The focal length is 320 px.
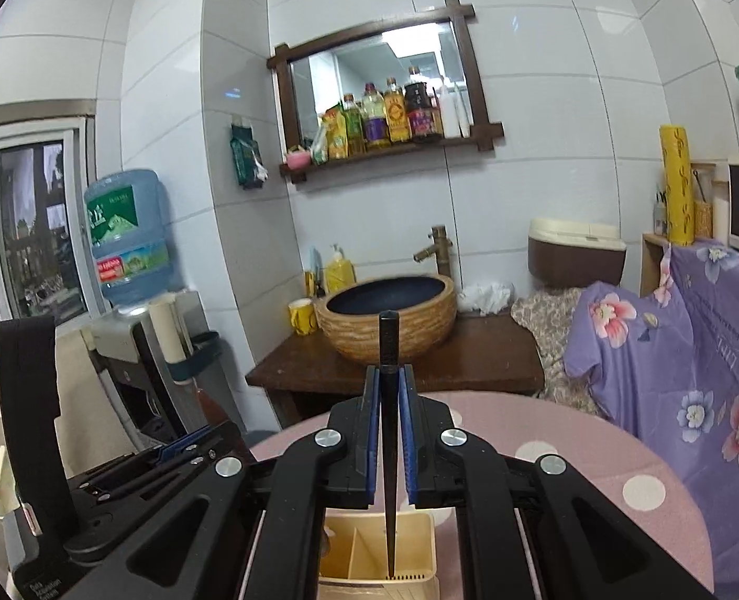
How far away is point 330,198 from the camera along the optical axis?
110.4cm

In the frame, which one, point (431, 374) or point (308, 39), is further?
point (308, 39)

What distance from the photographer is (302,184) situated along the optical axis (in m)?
1.116

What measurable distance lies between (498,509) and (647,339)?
0.715 metres

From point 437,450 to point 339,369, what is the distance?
2.500 ft

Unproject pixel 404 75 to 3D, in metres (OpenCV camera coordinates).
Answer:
(0.106, -0.758, 0.891)

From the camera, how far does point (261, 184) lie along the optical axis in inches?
36.19

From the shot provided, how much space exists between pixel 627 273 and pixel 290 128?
1.322m

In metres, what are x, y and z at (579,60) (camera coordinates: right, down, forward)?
(0.684, -0.799, 0.670)

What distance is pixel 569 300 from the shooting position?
2.399ft

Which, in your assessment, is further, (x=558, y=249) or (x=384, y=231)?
(x=384, y=231)

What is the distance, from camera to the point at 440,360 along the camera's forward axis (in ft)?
2.500

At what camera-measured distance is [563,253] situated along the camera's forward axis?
2.365ft

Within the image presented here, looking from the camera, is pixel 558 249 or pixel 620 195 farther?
pixel 620 195

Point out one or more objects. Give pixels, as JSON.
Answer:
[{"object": "purple floral cloth", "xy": [702, 375]}, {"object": "black chopstick", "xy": [388, 427]}]

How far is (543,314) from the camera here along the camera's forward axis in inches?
31.35

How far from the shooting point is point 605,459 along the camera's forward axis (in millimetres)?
344

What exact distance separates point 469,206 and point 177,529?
105.9cm
